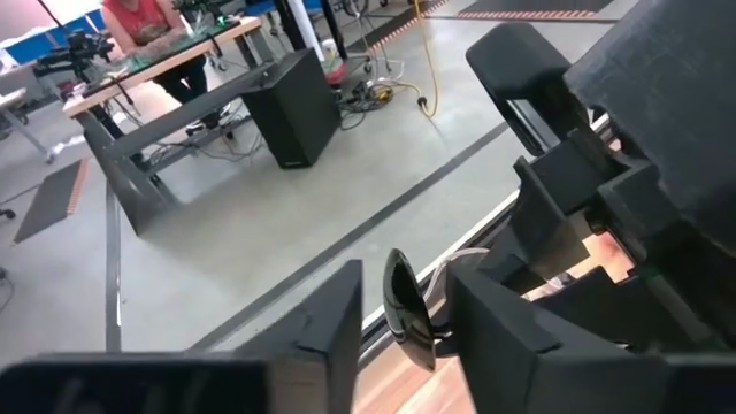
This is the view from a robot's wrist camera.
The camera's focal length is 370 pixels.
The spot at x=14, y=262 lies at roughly 2.68 meters from the camera.
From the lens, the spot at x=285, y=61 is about 2.37 meters away.
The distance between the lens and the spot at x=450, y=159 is 2.03 meters.
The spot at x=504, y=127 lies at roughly 2.10 meters from the camera.
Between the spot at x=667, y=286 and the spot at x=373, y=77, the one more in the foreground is the spot at x=667, y=286.
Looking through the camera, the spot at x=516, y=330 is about 0.07 meters away.
